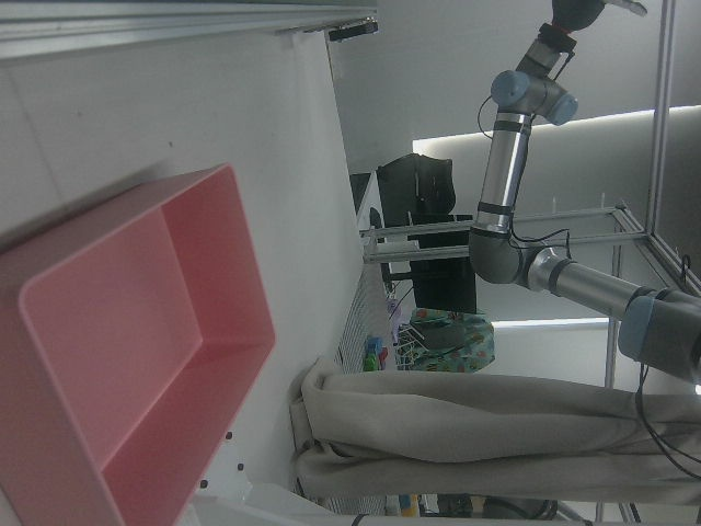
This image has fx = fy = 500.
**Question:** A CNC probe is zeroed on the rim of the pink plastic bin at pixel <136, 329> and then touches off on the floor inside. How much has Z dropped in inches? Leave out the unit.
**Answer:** 3.9

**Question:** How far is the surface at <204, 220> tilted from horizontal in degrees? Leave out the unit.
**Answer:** 89

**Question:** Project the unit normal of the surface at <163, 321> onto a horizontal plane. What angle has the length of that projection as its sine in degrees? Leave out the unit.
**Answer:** 0

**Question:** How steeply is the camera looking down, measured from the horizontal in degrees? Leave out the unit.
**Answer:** 13

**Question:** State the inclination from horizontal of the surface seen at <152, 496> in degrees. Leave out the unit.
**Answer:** 89

